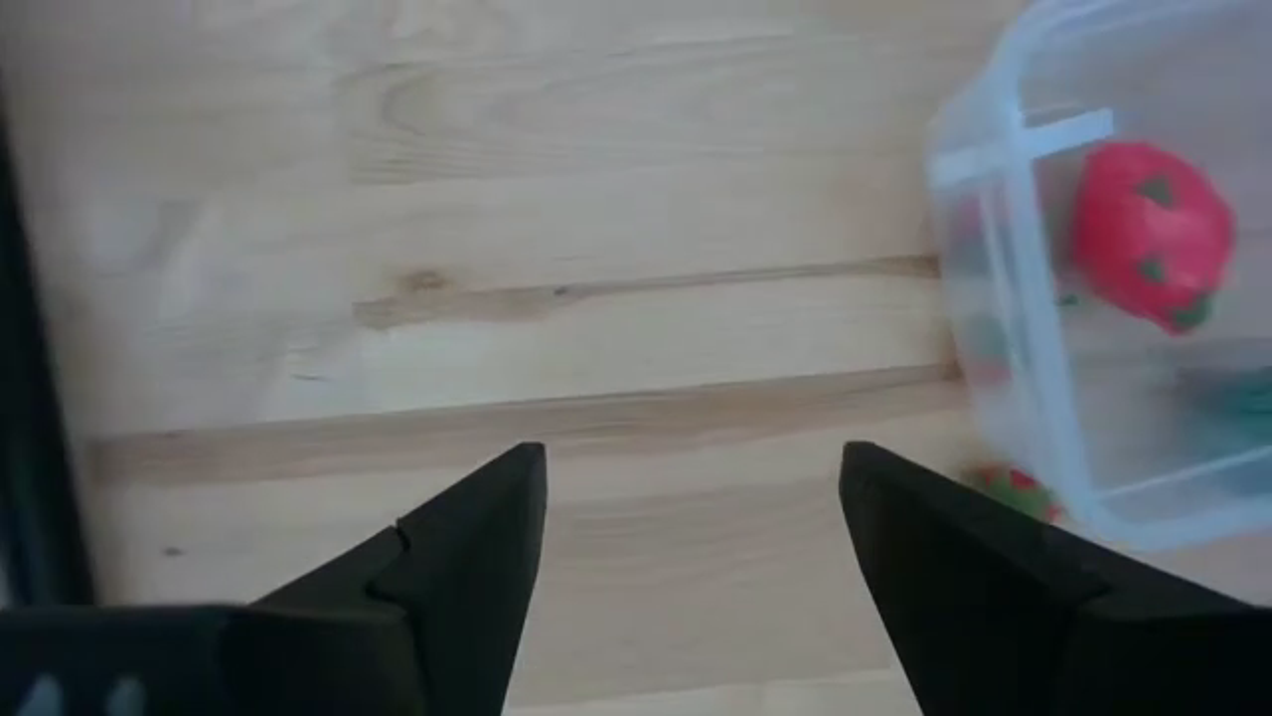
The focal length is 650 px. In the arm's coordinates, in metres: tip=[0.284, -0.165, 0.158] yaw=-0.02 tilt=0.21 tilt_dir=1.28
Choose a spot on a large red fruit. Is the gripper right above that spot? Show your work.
Large red fruit: pixel (1149, 209)
Going straight down, the gripper lands at: (645, 351)
Error right in the picture: about 0.179 m
Error up in the picture: about 0.055 m
Picture right, in the arm's axes = (cos(yaw), sin(yaw)) = (cos(-0.02), sin(-0.02)) = (1.000, -0.020)
Picture up, in the arm's axes = (-sin(yaw), cos(yaw)) = (0.020, 1.000)
Move = error right * picture right + error up * picture up = 0.179 * (1.000, -0.020) + 0.055 * (0.020, 1.000) = (0.180, 0.051) m
New position = tip + move = (0.284, -0.165) + (0.180, 0.051) = (0.464, -0.114) m
Length of the move = sqrt(0.180^2 + 0.051^2) = 0.187 m
Lined up (within 0.02 m)? 0.187 >= 0.02, so no
